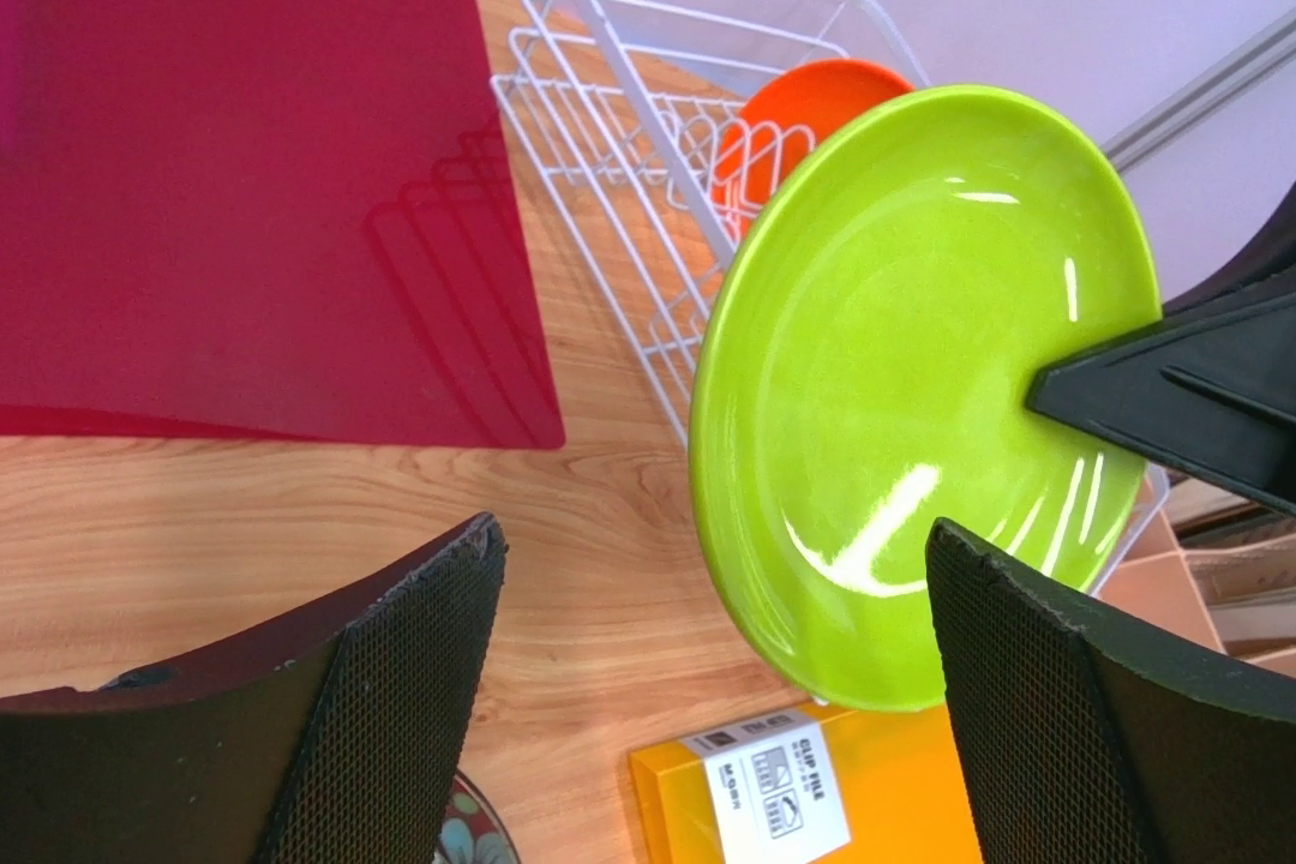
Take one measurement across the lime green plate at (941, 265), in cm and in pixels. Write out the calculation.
Physical size ~ 14.3 cm
Edge pixels: (889, 709), (953, 86)
Size in the image = sqrt((953 - 889)**2 + (709 - 86)**2) = 626 px
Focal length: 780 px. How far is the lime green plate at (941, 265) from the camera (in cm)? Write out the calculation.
Distance from the camera = focal length * physical size / size in the image = 780 * 14.3 / 626 = 17.8 cm
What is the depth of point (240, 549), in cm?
26.6
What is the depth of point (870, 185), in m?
0.17
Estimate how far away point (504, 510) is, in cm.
33.6
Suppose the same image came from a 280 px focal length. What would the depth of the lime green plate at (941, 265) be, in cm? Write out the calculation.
Distance from the camera = focal length * physical size / size in the image = 280 * 14.3 / 626 = 6.4 cm
